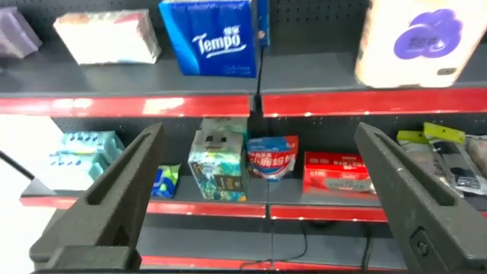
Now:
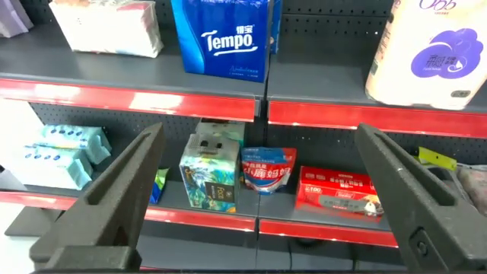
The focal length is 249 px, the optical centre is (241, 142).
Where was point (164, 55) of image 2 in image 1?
[163, 59]
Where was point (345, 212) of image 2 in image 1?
[352, 192]
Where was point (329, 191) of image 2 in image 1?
[334, 174]
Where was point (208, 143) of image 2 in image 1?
[213, 138]
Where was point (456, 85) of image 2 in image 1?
[441, 63]
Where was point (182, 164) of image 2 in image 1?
[190, 160]
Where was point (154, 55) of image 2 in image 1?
[153, 61]
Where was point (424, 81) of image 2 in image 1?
[408, 62]
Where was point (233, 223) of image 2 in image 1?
[245, 211]
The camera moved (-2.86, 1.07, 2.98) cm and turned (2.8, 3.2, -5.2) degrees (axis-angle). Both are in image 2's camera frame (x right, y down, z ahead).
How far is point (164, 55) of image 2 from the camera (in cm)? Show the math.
In image 1: (163, 59)
Lens distortion: small
Without the rotation = (163, 59) rotated by (-2.8, -3.2, 5.2) degrees = (156, 64)
Disparity in y = 64 - 55 = 9 px, too small to triangulate
Depth ≈ 54.5 cm
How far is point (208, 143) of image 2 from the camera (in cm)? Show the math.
In image 1: (213, 138)
Lens distortion: small
Without the rotation = (213, 138) rotated by (-2.8, -3.2, 5.2) degrees = (199, 147)
Disparity in x = 199 - 208 = -9 px, too small to triangulate
Depth ≈ 65.5 cm
